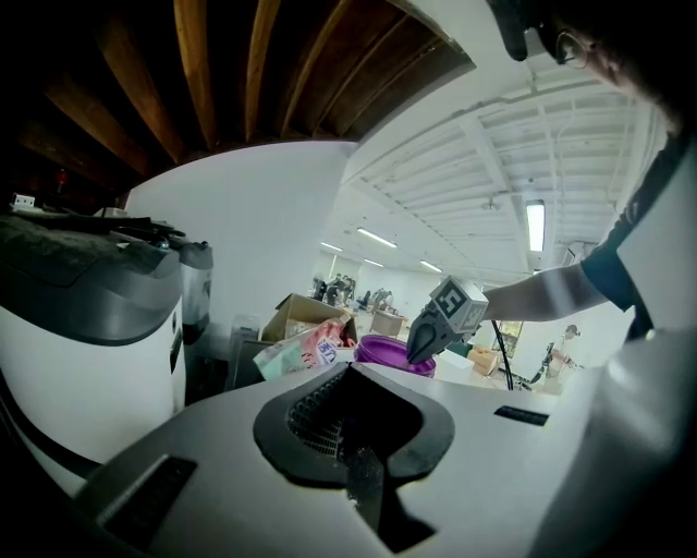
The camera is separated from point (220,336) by 1.12 meters.
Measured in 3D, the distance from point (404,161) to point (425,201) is 0.83 meters.
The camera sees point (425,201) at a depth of 2.23 meters.
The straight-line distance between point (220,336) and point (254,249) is 0.77 meters.
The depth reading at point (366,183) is 2.22 meters.
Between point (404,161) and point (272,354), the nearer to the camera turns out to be point (272,354).
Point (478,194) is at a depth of 1.60 meters.
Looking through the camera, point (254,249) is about 1.16 meters away.
